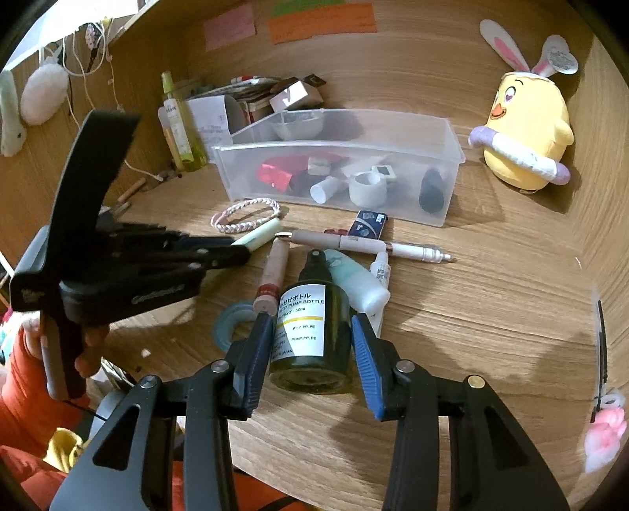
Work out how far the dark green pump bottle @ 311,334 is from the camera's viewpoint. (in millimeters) 103 millimeters
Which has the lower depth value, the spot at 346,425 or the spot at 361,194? The spot at 346,425
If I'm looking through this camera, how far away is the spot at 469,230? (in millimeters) 199 millimeters
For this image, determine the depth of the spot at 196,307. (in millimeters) 181 millimeters
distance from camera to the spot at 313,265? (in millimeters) 157 millimeters
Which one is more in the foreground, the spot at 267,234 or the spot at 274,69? The spot at 267,234
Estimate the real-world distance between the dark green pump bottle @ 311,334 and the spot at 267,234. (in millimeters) 129 millimeters
